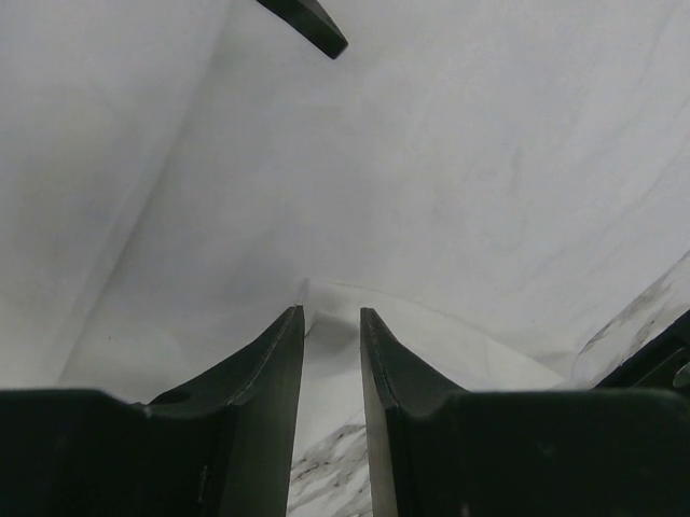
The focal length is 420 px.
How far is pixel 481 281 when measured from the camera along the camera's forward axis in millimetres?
187

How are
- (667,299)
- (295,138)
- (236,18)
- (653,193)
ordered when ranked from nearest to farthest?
(236,18), (295,138), (653,193), (667,299)

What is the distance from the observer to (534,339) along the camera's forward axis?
0.224 m

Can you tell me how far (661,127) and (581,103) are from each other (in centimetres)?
4.5

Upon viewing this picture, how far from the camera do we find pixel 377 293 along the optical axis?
172 millimetres

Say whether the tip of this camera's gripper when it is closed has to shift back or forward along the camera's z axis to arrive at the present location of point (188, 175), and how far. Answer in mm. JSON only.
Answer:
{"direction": "back", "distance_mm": 24}

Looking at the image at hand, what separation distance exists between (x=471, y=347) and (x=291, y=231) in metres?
0.115

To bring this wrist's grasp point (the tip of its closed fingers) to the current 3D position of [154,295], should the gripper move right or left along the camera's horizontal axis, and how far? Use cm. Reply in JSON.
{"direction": "left", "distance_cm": 5.9}

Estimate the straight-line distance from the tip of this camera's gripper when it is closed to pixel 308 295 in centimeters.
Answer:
1.7

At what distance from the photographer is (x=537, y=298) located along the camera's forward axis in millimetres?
205

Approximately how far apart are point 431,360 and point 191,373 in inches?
4.31

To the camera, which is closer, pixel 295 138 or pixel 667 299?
pixel 295 138

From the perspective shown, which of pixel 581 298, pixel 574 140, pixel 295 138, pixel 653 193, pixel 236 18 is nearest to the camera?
pixel 236 18

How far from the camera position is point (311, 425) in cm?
19.9

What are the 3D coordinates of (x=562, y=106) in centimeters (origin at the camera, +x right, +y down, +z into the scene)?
(7.7, -5.7, 15.0)

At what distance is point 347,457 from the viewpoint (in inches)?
9.32

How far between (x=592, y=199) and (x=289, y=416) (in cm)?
15.3

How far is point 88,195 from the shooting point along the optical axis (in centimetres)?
12.0

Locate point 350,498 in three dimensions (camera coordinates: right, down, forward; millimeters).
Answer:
(2, 147, 263)

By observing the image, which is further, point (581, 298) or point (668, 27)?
point (581, 298)

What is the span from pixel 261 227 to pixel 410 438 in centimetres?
10.6

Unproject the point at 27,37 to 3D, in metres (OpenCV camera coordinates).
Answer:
(-0.075, -0.053, 0.098)

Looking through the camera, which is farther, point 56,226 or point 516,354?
point 516,354

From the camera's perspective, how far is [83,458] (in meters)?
0.036

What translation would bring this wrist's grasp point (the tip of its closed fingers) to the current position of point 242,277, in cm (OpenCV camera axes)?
(-3.1, -1.4, 0.0)

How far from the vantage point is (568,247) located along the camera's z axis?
7.54 inches

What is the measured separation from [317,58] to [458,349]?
0.483ft
